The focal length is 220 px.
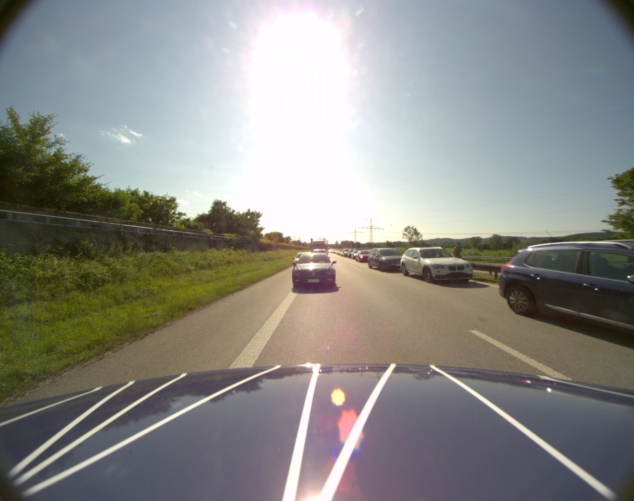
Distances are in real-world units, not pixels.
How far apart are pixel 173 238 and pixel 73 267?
19.1 ft

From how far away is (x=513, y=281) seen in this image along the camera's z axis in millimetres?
4956

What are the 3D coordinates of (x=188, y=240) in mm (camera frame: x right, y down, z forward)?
(-8472, -842, 14500)

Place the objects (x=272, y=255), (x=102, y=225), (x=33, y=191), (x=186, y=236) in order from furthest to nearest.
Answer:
(x=272, y=255) > (x=186, y=236) > (x=102, y=225) > (x=33, y=191)

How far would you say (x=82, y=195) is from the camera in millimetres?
8832

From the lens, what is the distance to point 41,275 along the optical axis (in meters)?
6.13

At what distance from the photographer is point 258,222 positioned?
3164 cm

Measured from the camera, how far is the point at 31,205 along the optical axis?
7.60 m

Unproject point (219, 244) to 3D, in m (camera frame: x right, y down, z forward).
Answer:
(-8.41, -0.76, 18.93)

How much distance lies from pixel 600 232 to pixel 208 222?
35667 millimetres

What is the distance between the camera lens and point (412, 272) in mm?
11315

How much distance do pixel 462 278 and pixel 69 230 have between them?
46.6ft

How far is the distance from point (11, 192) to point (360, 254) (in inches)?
1001

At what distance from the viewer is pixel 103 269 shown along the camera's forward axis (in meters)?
8.03

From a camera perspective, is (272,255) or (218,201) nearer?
(218,201)

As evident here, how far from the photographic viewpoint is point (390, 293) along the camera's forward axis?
8225 mm

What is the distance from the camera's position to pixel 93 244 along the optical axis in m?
8.43

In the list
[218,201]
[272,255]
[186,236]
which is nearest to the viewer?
[186,236]

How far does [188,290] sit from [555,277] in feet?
38.9

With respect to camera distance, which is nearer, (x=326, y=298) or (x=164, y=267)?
(x=326, y=298)

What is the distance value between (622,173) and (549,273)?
85.2 ft

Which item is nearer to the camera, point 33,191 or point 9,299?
point 9,299

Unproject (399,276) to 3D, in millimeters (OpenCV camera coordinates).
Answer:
(4731, 1378, 12935)
